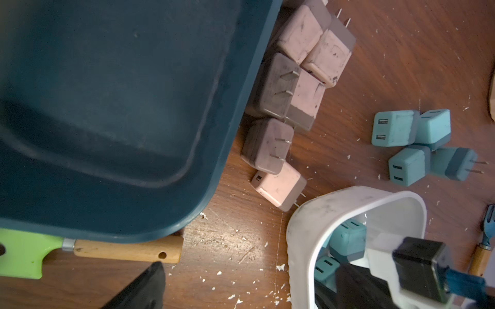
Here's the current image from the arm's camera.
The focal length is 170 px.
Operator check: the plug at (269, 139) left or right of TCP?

Right

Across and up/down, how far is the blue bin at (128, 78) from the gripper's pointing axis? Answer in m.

Left 0.096 meters; up 0.081 meters

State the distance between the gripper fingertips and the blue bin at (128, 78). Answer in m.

0.154 meters

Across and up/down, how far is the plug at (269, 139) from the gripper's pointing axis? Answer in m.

Right 0.018 meters; up 0.039 meters

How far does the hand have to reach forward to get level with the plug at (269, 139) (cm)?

7.1 centimeters

